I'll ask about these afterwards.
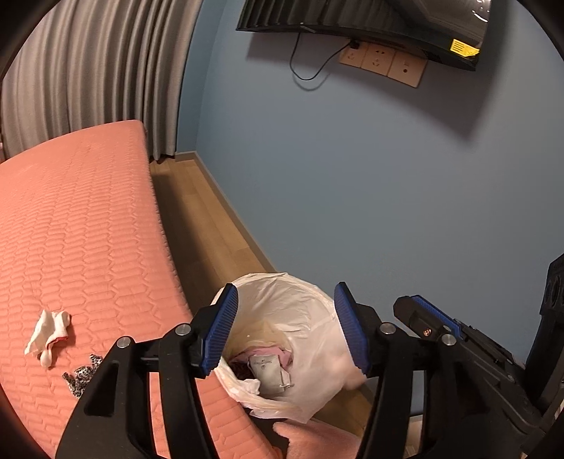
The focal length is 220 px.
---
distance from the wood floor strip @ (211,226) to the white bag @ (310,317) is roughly 35.1 inches
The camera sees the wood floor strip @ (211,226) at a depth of 45.5 inches.
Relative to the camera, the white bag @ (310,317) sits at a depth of 16.7 inches.
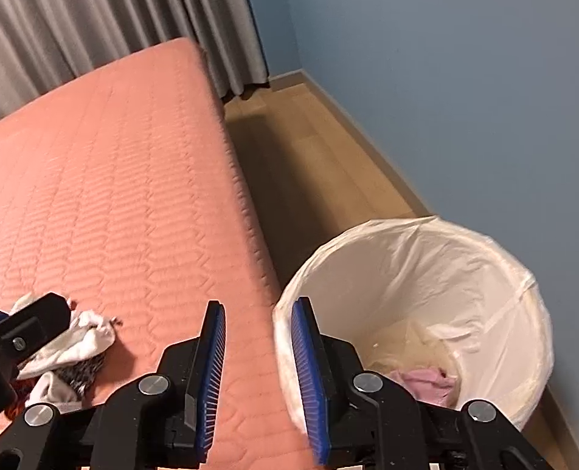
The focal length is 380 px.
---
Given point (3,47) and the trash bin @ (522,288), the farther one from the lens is point (3,47).
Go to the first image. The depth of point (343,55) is 17.8 inches.
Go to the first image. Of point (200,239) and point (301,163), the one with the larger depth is point (200,239).
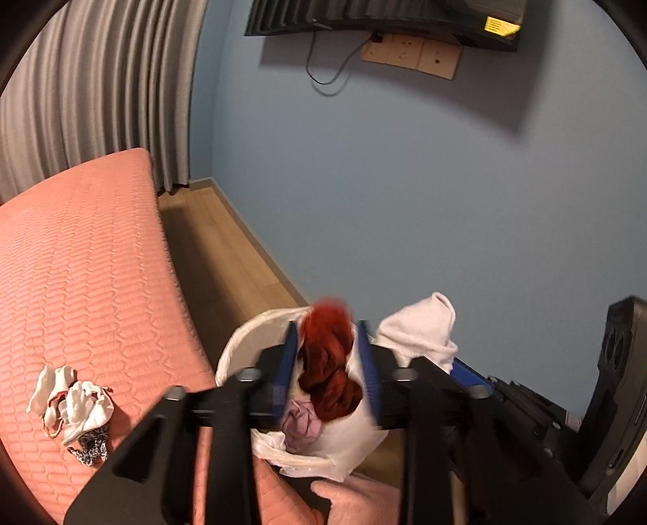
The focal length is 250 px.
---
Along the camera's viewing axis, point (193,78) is 40.3 inches out.
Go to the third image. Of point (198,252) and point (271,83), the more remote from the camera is point (198,252).
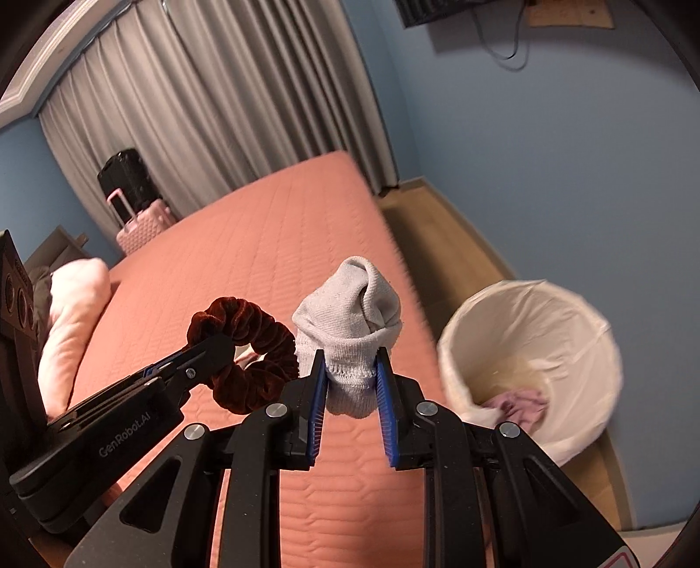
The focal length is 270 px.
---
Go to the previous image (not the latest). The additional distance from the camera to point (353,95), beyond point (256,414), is 18.2 inches.
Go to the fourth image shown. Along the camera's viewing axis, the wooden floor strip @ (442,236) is 50.5 inches out.
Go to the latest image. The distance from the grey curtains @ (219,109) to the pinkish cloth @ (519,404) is 76.1 inches.
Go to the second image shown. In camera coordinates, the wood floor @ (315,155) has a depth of 53.2 inches.
